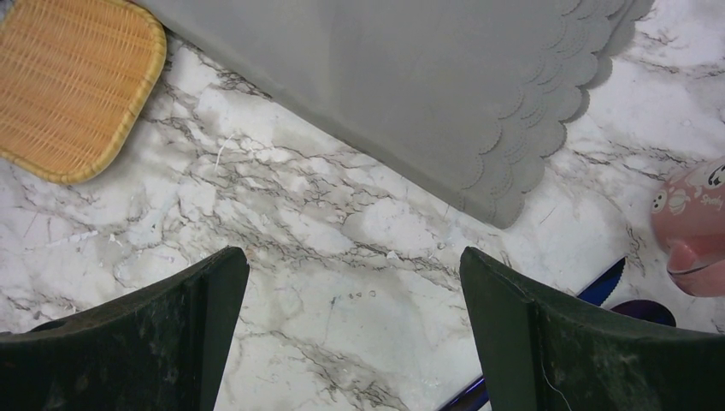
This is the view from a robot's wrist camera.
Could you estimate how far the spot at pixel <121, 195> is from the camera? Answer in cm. 37.2
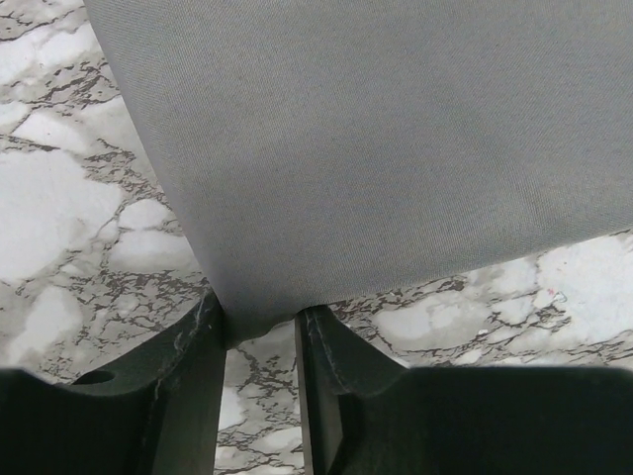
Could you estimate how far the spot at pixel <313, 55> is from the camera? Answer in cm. 13.0
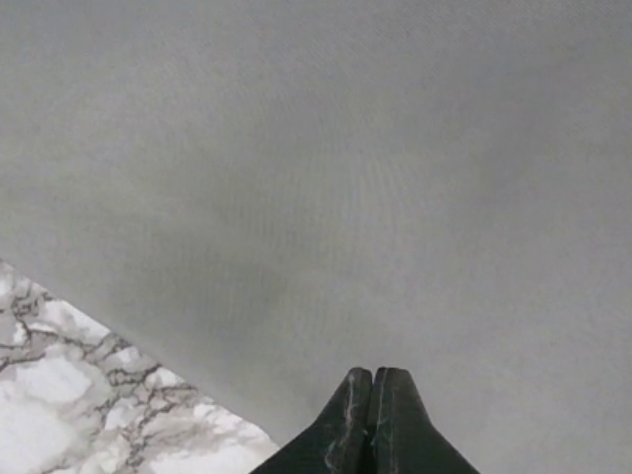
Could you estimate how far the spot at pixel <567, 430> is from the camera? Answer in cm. 22.6
